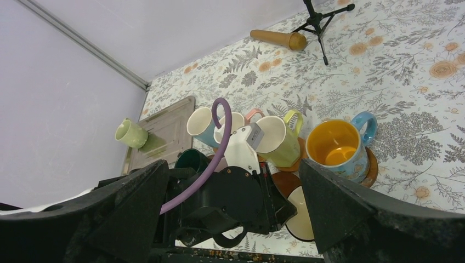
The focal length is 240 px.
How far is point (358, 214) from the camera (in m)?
0.079
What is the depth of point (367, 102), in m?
0.508
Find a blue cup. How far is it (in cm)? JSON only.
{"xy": [200, 124], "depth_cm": 60.9}
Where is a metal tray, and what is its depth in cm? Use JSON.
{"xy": [170, 139], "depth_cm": 83.6}
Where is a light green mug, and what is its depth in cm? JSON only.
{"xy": [131, 134], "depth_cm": 85.6}
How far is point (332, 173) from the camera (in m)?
0.116
